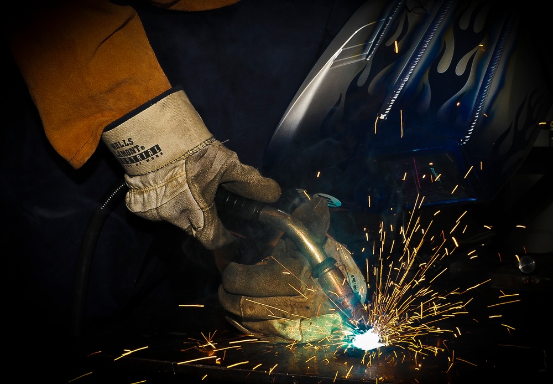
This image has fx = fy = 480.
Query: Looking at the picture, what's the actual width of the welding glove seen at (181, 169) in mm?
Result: around 134mm
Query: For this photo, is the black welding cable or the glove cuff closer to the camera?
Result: the glove cuff
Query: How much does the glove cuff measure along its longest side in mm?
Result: around 116mm
